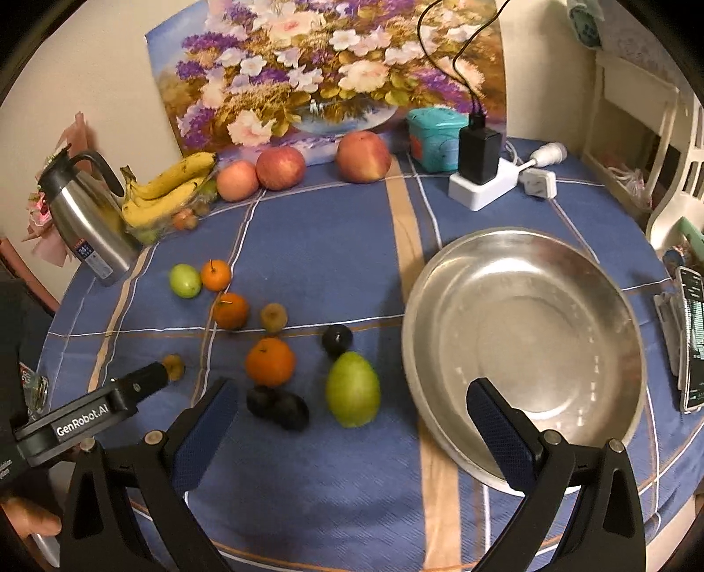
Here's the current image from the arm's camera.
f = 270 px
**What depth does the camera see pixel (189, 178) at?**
36 cm

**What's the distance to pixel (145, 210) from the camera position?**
34 cm

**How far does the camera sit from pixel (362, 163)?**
32 cm

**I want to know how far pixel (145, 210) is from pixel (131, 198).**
7 cm

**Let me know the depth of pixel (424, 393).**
16 cm

